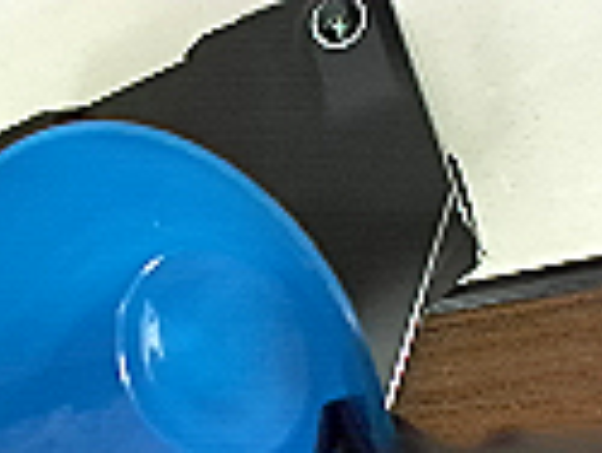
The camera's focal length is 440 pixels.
Operator: how far between the point at (103, 262) and the blue bowl @ (127, 315)
(in inches)
Robot: Around 1.0 in, point to point.
Operator: distance from the point at (532, 219) to the point at (146, 204), in inches?
Robot: My estimate is 22.8 in.
Operator: Can you estimate how far the point at (272, 325) is from the point at (223, 224), in inches?
Robot: My estimate is 1.7 in.
Operator: camera distance: the point at (532, 219) less than the point at (127, 397)? Write 1 for yes and 0 for no.
Robot: 0
